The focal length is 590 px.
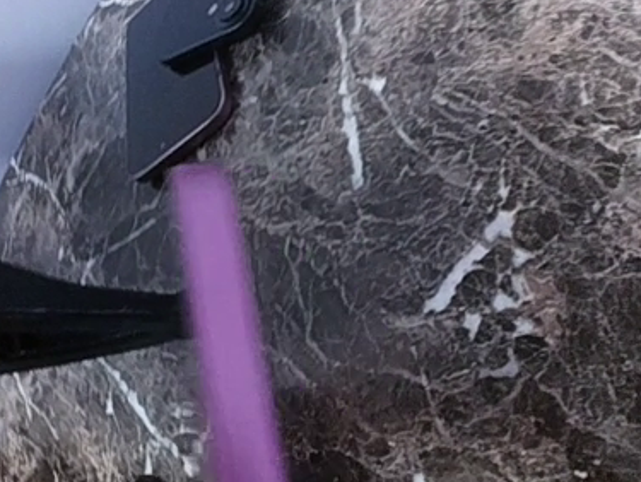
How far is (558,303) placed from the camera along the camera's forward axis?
150 mm

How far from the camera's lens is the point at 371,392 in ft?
0.583

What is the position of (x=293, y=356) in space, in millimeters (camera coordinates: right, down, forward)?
(-9, 40, 202)

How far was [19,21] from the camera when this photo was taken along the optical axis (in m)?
0.454

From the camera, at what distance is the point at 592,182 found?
153 mm

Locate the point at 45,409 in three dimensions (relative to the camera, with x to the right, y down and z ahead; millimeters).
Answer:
(-152, 98, 297)

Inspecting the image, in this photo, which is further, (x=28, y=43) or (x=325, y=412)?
(x=28, y=43)

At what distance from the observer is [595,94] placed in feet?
0.519

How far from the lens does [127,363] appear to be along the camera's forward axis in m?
0.261

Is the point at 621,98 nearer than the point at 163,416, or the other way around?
the point at 621,98

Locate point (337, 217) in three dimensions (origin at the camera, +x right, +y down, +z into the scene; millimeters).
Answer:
(6, -8, 208)

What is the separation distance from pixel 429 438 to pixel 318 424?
4.1cm

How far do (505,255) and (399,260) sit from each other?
0.036 meters

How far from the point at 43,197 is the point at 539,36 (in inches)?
13.57

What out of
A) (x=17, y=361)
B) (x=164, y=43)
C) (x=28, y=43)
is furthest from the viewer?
(x=28, y=43)

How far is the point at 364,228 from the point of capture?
199 mm

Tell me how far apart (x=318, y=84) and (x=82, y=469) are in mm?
213

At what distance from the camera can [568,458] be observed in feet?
0.441

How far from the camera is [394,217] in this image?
0.632 feet

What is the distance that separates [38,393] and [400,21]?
0.279 meters

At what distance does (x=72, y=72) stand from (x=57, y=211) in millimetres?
140

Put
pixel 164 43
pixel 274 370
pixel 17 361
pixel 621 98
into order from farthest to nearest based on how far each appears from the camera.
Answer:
1. pixel 164 43
2. pixel 274 370
3. pixel 621 98
4. pixel 17 361
